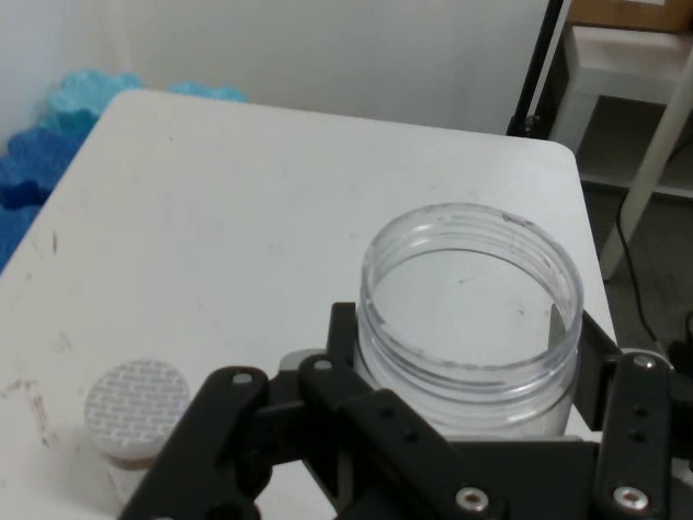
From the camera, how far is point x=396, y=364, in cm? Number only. 16.4
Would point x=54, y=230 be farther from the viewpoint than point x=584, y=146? No
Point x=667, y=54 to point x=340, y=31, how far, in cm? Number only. 60.9
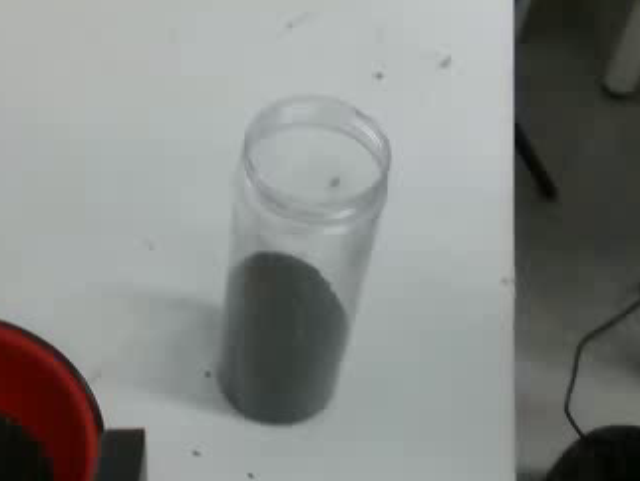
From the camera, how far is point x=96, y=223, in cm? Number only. 69.0
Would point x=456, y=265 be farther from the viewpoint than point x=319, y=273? Yes
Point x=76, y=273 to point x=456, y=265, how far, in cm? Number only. 21.7
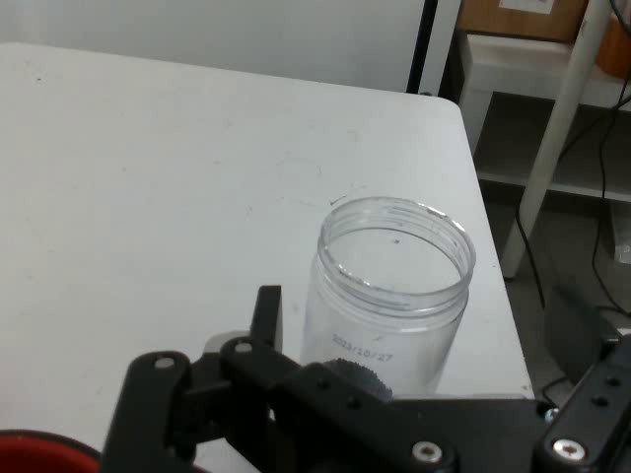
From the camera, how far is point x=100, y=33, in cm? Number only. 115.3
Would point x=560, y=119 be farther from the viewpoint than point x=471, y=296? Yes
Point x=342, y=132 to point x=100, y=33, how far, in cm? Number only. 70.9
